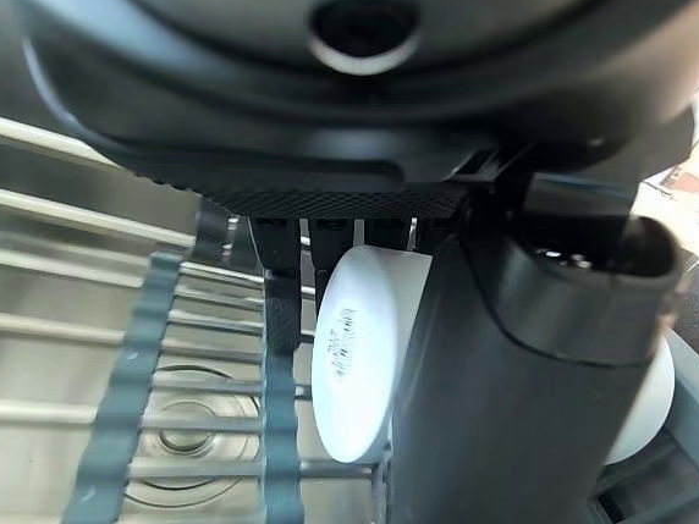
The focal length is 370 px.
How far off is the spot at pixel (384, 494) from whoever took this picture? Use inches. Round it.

3 inches

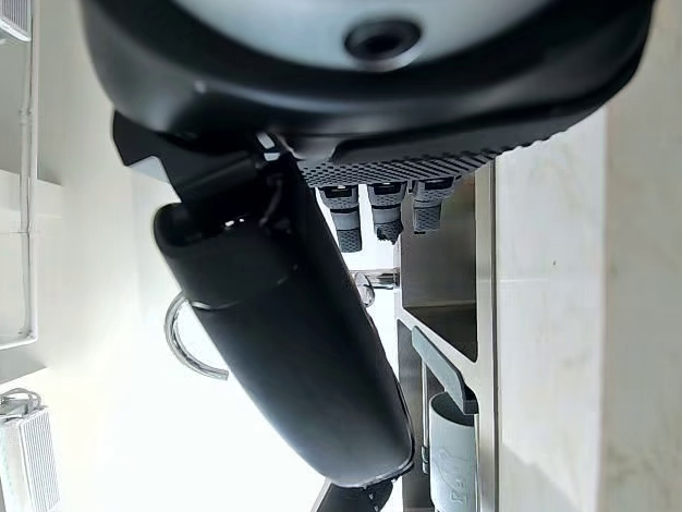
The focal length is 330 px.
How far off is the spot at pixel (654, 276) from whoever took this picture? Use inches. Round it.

6 inches

